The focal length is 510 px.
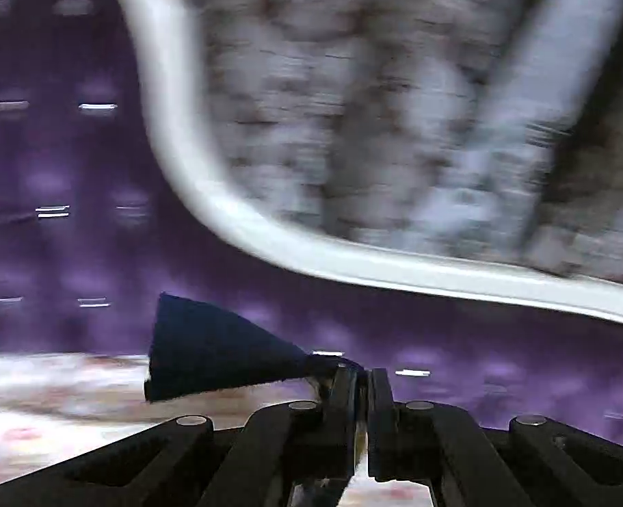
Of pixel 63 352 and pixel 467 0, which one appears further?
pixel 63 352

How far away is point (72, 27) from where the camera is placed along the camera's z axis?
45.0 cm

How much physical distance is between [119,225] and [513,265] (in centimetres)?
43.0

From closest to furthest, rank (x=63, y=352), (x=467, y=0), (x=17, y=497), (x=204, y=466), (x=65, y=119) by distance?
(x=17, y=497) < (x=204, y=466) < (x=467, y=0) < (x=65, y=119) < (x=63, y=352)

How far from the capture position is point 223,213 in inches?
21.64

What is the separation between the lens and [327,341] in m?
0.547

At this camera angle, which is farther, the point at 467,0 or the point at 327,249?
the point at 327,249

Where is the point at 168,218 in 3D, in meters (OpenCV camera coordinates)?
(-0.154, -0.038, 0.534)

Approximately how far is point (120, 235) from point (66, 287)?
0.287ft

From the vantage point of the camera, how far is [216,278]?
545mm

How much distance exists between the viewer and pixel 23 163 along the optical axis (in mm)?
467

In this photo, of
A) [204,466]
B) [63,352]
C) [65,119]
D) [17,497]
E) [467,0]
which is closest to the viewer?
[17,497]

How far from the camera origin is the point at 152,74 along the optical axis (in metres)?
0.499

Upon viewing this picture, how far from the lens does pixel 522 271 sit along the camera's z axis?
0.527 metres

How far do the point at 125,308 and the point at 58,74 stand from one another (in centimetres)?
26.1

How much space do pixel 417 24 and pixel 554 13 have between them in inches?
5.17

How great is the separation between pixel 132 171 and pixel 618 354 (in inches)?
23.02

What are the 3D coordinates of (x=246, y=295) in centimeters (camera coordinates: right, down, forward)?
(-7.1, 4.5, 54.8)

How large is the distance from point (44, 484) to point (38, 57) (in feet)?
1.656

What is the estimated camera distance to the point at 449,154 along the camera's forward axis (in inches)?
18.97

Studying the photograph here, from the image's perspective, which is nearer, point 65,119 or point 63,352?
point 65,119

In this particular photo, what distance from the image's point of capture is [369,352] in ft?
1.775

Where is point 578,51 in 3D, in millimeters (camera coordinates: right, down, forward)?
(241, -189, 397)
